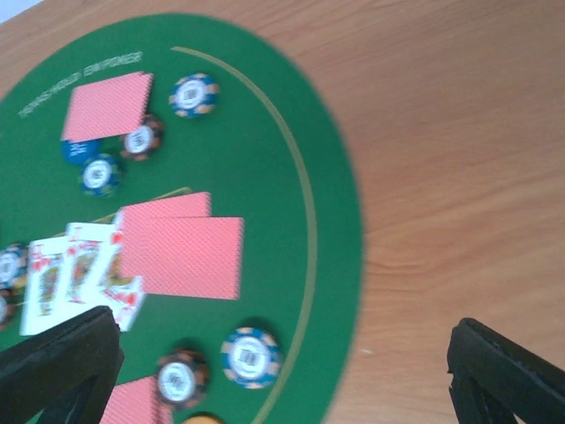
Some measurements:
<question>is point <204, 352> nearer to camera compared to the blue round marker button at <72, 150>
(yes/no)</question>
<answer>yes</answer>
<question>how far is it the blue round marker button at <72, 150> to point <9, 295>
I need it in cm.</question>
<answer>14.9</answer>
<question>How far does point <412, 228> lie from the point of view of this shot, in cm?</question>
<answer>23.2</answer>
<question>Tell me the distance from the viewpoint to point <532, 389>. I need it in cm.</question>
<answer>6.2</answer>
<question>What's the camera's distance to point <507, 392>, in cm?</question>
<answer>6.9</answer>
